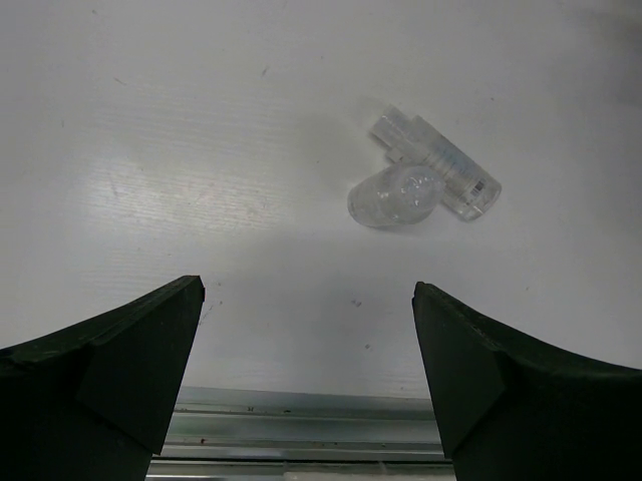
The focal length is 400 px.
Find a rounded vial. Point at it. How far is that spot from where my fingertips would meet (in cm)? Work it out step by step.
Where the fingertips would meet: at (304, 288), depth ~ 14.9 cm
Rounded vial: at (394, 195), depth ~ 23.5 cm
Forward = object depth - fingertip depth = 23.5 - 14.9 = 8.6 cm
Right of the fingertips ~ 5.0 cm
Down from the fingertips ~ -4.5 cm
Distance = sqrt(forward**2 + right**2 + down**2) = sqrt(8.6**2 + 5.0**2 + (-4.5)**2) = 10.9 cm
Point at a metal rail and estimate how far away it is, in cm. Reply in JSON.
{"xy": [301, 411], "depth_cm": 35.0}
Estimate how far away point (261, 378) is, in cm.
33.3
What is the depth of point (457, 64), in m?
0.351
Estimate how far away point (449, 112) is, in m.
0.350
